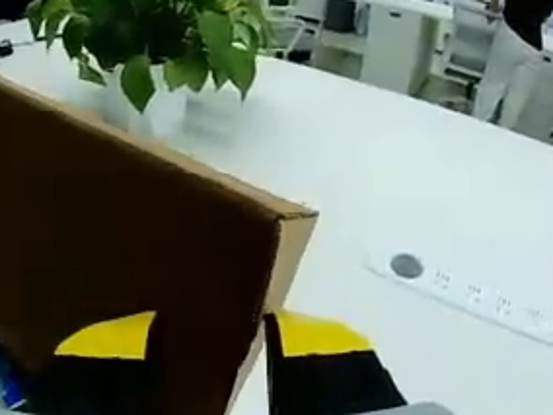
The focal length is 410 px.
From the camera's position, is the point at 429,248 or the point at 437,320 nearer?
the point at 437,320

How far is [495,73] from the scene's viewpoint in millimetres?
2255

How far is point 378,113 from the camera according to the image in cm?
81.2

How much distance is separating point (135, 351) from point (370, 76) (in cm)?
320.1

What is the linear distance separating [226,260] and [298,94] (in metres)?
0.777

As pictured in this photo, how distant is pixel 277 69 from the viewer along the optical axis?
0.992m

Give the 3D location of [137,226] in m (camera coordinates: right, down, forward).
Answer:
(-0.050, 0.008, 0.143)

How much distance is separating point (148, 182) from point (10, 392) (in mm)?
197

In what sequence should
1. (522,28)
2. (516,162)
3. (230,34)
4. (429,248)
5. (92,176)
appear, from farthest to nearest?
(522,28) → (516,162) → (230,34) → (429,248) → (92,176)

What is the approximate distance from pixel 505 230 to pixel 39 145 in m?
0.569

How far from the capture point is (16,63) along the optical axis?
2.931 feet

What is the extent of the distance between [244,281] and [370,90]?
89.7 cm

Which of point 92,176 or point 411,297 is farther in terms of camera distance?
point 411,297

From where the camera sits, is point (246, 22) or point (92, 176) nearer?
point (92, 176)

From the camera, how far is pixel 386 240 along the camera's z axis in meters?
0.490

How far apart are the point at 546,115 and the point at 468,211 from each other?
7.950 feet

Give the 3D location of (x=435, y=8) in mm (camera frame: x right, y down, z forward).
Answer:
(1357, -1533, 2895)

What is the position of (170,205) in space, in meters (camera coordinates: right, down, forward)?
(-0.035, 0.000, 0.135)

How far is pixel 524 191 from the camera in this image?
61.4 cm

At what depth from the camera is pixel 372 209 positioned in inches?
21.23

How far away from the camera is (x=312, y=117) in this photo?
76.5 centimetres

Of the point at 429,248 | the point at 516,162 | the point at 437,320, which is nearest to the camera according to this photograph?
the point at 437,320

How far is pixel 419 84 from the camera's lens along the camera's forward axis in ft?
10.215
